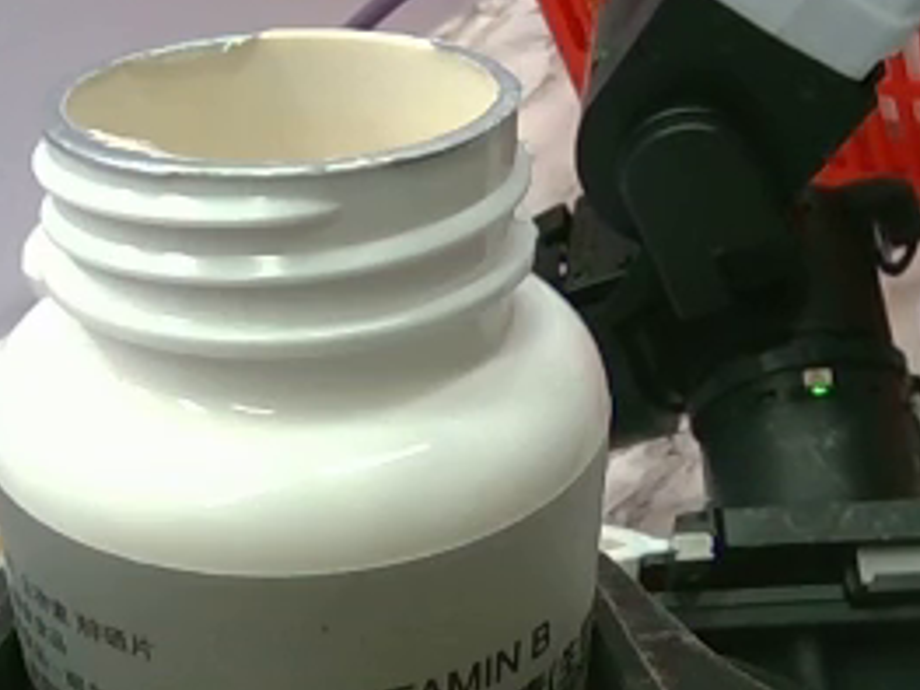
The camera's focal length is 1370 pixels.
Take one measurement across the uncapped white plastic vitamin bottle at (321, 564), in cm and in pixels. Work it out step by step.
Real size ~ 4.4 cm
Edges: (16, 603), (595, 530)
Size in pixels = sqrt((595 - 16)**2 + (603 - 530)**2) = 584 px
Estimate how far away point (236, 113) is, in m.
0.110
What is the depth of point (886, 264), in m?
0.395
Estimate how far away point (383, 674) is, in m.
0.096
